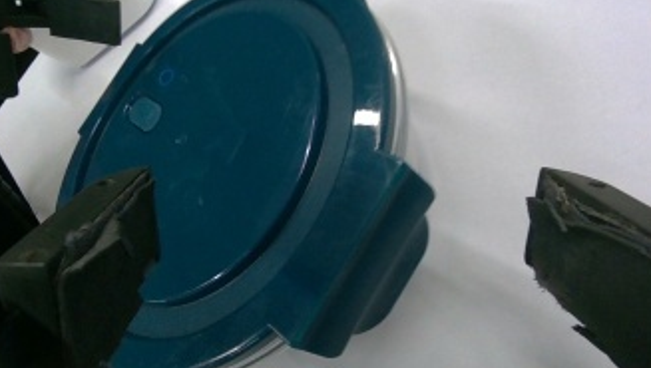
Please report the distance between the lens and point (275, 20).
It's 14.4 centimetres away.
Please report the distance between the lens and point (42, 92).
It's 39.4 centimetres away.
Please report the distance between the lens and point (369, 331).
It's 16.7 centimetres away.
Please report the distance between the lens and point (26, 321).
It's 5.9 centimetres away.
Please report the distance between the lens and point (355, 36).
It's 12.5 centimetres away.
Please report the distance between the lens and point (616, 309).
It's 7.2 centimetres away.
